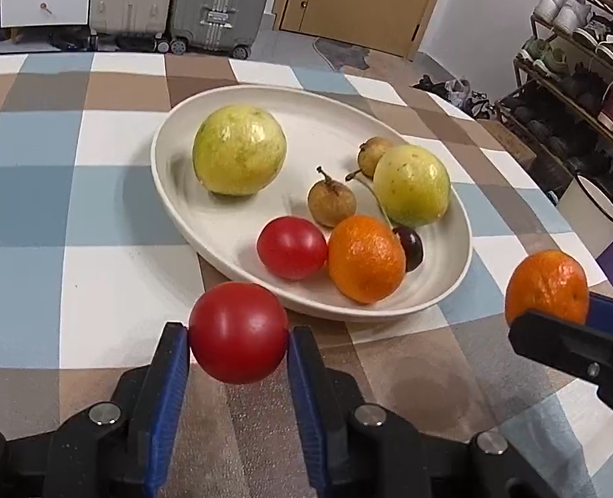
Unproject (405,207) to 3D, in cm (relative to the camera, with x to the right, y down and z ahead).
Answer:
(5.9, -2.4, 23.6)

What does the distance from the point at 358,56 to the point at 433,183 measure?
2.02 metres

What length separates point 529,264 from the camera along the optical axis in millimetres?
152

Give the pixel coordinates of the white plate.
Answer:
(182, 206)

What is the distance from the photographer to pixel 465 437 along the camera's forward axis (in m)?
0.17

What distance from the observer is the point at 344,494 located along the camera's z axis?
0.07m

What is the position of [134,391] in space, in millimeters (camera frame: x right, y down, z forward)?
(-40, 35, 87)

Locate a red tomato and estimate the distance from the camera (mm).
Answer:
[239,331], 112 mm

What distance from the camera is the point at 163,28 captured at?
1278 mm

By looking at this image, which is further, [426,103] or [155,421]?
[426,103]

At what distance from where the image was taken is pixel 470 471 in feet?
0.23

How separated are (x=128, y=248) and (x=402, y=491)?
165 millimetres

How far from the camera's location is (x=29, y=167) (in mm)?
193

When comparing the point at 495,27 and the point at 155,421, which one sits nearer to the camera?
the point at 155,421

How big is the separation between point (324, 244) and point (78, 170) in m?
0.14

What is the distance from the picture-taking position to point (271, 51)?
1.66 meters

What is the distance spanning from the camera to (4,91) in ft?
0.76

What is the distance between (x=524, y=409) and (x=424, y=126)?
297 millimetres

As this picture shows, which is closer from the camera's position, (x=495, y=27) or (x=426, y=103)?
(x=426, y=103)

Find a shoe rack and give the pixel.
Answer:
(602, 59)
